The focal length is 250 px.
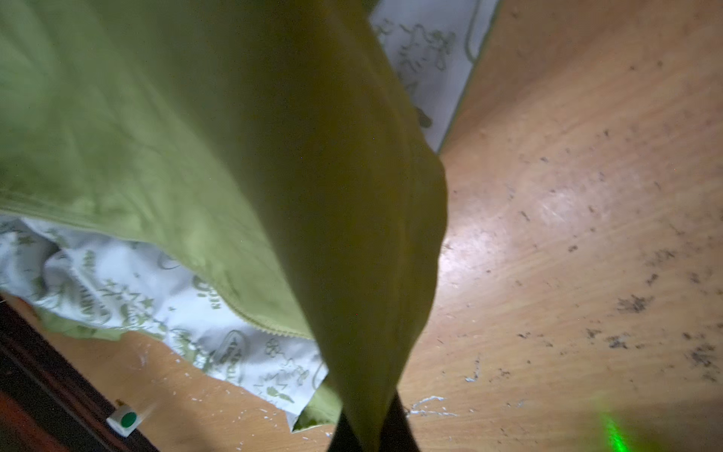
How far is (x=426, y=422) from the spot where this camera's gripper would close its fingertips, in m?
0.19

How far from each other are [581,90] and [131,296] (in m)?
0.35

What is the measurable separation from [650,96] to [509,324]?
13.0 centimetres

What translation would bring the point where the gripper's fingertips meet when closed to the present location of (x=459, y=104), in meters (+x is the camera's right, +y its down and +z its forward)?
(0.047, -0.106, 0.032)

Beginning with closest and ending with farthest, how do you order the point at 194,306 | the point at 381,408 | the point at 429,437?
the point at 381,408, the point at 194,306, the point at 429,437

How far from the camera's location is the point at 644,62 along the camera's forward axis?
0.10m

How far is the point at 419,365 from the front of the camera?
20.9 cm

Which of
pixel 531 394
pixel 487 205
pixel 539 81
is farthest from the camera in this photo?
pixel 531 394

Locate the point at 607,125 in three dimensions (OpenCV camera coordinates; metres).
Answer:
(0.106, -0.040, 0.112)

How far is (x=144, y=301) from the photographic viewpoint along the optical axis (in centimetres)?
22.8

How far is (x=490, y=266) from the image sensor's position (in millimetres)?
155

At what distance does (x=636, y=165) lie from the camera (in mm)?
114

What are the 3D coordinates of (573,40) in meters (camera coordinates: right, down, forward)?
(0.085, -0.071, 0.105)

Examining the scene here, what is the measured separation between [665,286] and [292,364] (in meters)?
0.24

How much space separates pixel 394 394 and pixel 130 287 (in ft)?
0.88

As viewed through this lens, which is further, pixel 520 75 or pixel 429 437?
pixel 429 437

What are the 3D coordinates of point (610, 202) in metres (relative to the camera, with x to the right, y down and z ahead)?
(0.118, -0.010, 0.123)

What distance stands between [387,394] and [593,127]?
13.5cm

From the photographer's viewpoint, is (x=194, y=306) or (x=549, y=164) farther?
(x=194, y=306)

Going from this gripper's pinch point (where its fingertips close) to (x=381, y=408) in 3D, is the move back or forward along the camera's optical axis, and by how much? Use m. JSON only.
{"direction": "back", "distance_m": 0.027}

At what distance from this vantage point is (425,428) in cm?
23.8

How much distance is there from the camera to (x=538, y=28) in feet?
0.35

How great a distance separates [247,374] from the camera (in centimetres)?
21.5

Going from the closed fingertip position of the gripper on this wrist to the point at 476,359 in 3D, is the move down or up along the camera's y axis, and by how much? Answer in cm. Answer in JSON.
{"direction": "down", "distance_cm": 4.4}

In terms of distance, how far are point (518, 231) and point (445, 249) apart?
0.04 metres

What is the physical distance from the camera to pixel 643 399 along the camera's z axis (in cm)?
15.7

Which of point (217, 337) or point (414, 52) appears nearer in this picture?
point (414, 52)
